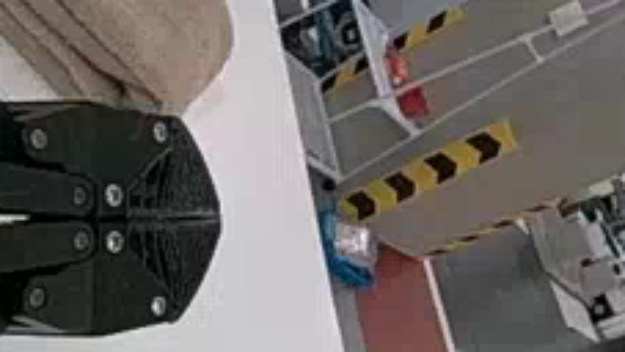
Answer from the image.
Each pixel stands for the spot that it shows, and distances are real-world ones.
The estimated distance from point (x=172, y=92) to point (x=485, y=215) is 8.3 ft.
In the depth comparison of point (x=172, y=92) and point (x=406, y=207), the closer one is point (x=172, y=92).
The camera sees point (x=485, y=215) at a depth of 9.0 ft.
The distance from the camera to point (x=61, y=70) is 1.3 ft.
